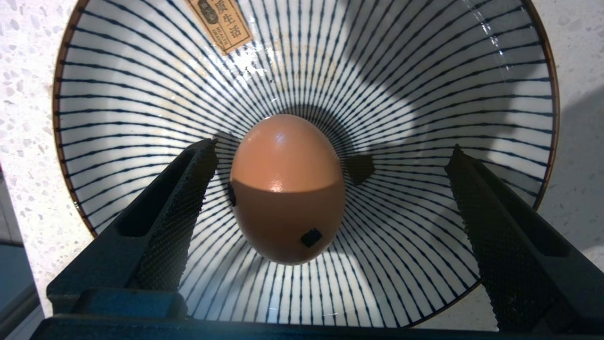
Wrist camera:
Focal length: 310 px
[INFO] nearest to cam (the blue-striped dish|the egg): egg
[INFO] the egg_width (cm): 3.9
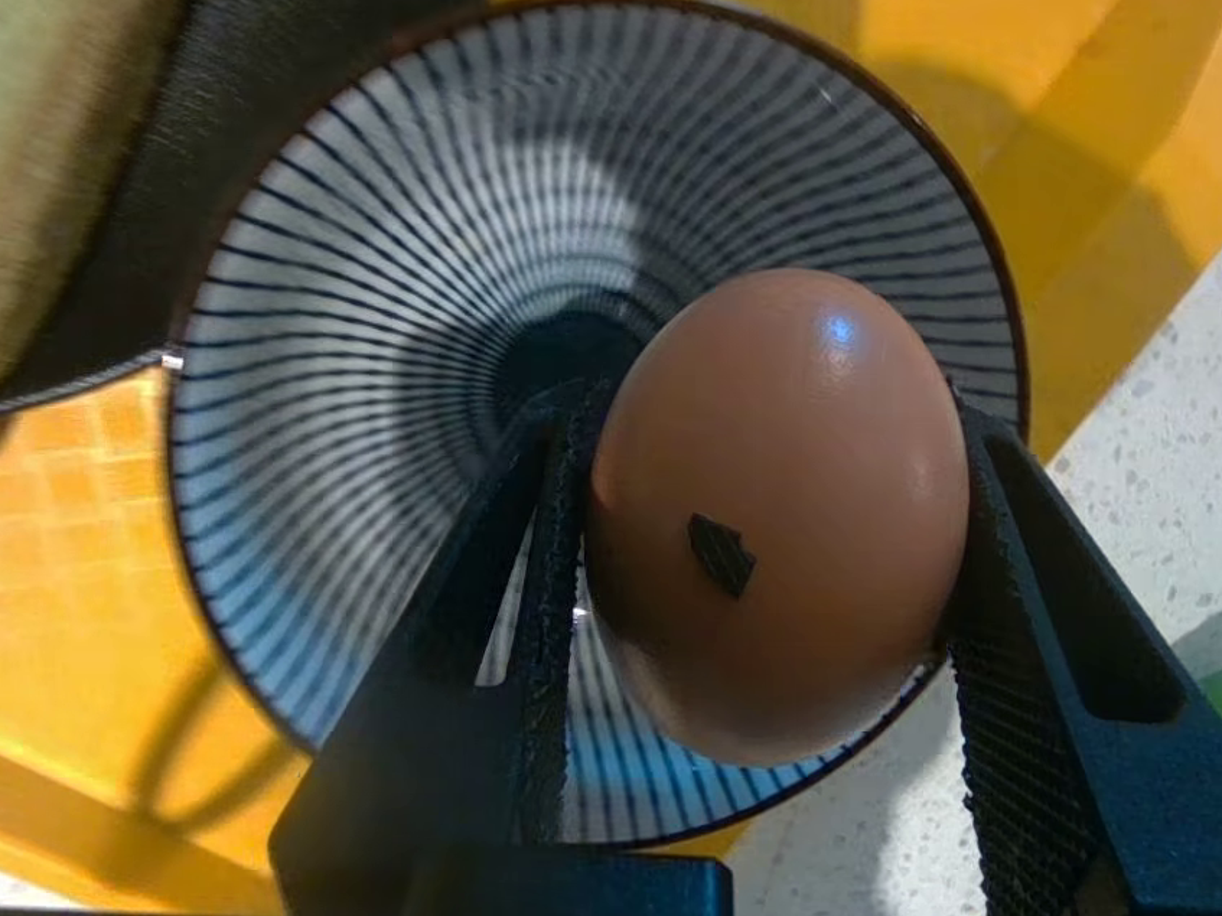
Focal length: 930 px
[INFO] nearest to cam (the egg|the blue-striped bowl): egg
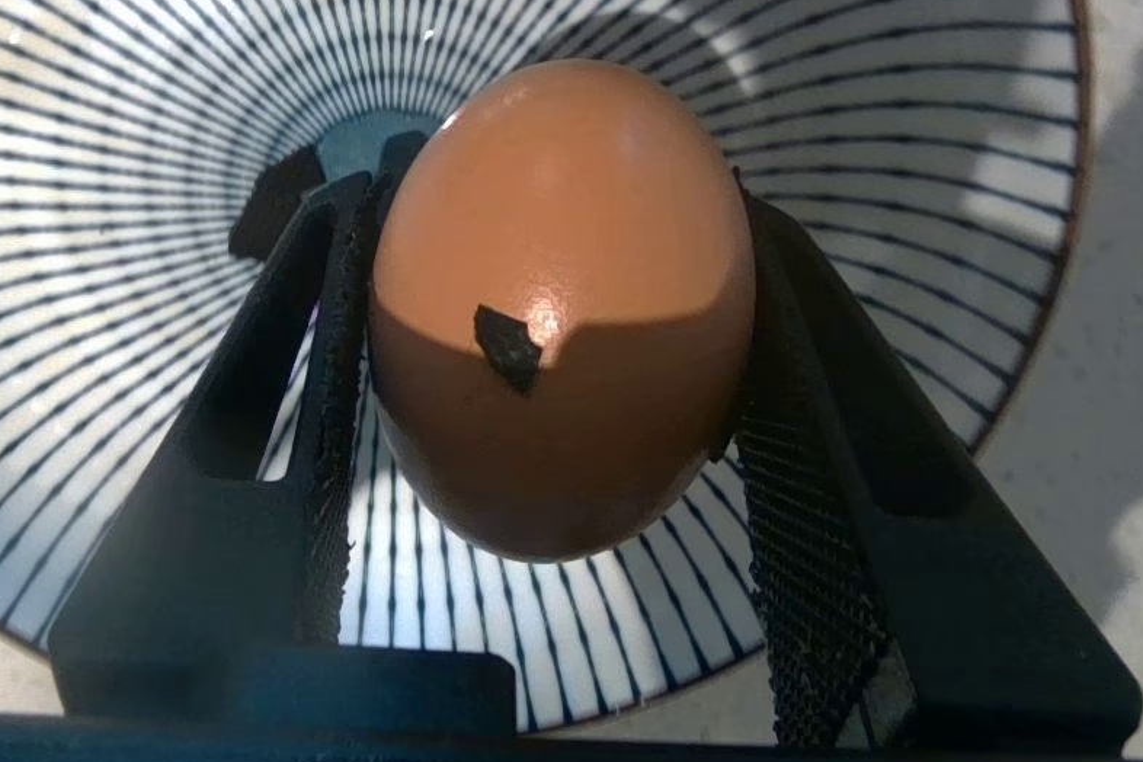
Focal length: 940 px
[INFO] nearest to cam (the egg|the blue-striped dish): egg
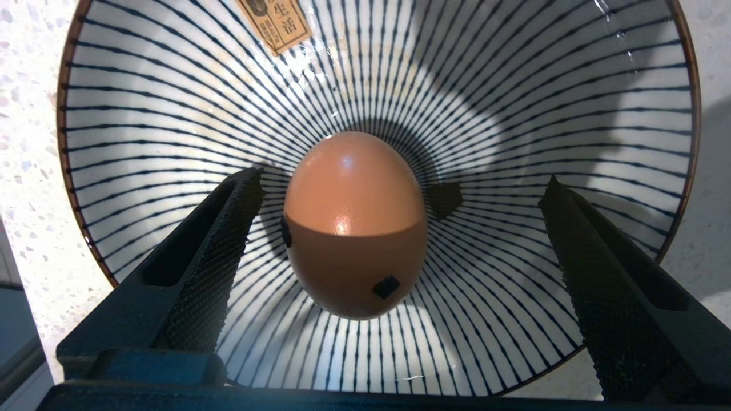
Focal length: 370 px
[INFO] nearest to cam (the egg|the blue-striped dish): egg
